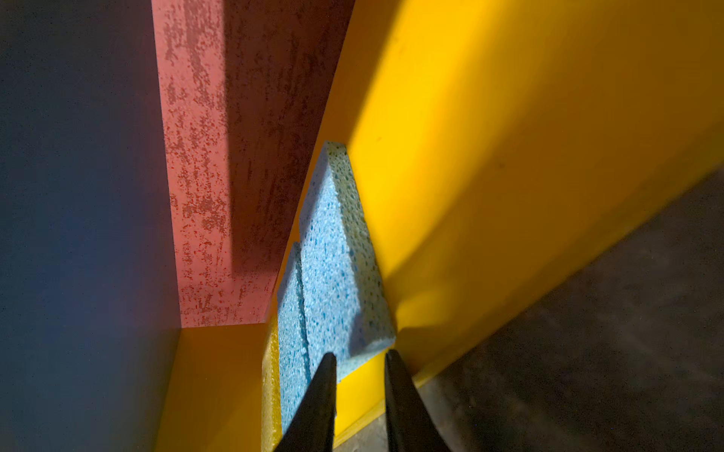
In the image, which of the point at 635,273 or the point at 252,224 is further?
the point at 252,224

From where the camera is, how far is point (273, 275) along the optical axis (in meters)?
0.509

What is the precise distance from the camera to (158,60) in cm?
22.1

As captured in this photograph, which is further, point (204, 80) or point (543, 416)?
point (204, 80)

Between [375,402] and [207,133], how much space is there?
0.289 meters

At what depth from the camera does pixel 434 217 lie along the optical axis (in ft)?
0.272

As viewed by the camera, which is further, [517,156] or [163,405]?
[163,405]

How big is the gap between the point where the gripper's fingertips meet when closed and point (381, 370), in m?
0.011

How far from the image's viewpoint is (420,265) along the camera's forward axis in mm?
87

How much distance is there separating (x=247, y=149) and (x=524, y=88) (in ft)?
0.981

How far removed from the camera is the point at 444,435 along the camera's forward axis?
0.289 feet

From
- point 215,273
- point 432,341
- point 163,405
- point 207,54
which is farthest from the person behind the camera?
point 215,273

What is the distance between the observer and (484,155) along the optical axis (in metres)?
0.068

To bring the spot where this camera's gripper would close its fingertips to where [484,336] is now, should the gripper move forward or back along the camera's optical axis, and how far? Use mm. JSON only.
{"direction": "back", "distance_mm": 21}

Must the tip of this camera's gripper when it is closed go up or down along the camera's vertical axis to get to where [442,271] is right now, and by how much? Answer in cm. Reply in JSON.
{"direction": "up", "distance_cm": 3.6}

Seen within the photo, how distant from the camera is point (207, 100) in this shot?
0.828 feet

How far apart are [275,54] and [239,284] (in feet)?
1.334

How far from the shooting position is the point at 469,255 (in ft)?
0.232

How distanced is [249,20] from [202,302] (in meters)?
0.498

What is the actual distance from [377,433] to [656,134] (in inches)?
5.48

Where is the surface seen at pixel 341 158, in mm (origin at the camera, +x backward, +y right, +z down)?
(-148, -9, -34)

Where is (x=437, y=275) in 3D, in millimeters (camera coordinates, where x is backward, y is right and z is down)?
(-80, 26, 16)

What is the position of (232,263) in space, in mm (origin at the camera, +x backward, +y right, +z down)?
(-451, -222, 71)

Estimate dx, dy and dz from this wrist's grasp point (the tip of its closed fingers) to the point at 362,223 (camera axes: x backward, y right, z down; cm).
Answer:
(-2.8, 0.2, -5.0)

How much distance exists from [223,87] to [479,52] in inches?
10.02

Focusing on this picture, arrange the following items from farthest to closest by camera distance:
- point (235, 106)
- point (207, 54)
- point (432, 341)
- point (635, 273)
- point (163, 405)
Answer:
point (163, 405), point (235, 106), point (207, 54), point (432, 341), point (635, 273)

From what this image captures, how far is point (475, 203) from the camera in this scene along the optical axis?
70mm
